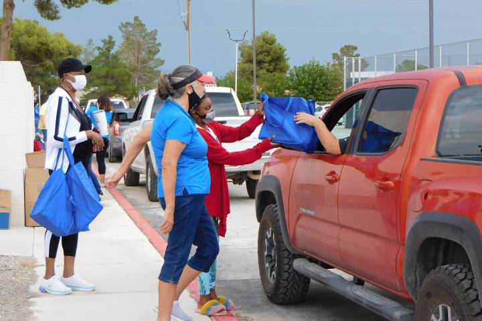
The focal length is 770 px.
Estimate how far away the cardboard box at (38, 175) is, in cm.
1025.8
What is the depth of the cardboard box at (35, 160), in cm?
1043.8
